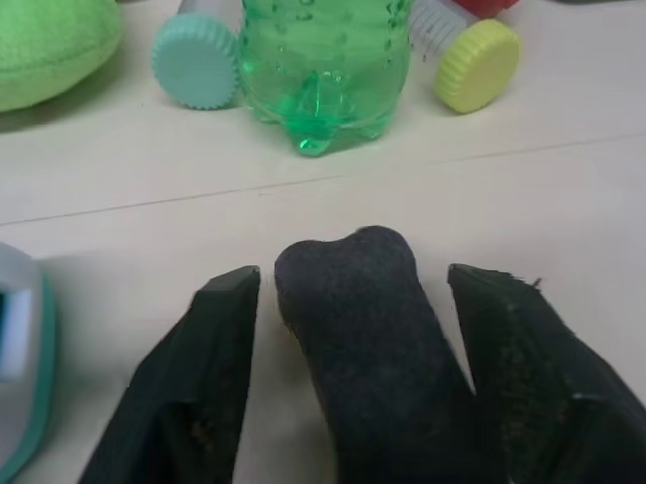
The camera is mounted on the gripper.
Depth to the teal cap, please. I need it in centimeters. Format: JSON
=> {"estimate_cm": 16.3}
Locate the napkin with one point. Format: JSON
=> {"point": null}
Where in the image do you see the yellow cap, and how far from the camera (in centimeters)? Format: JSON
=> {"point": [479, 63], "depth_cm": 16.1}
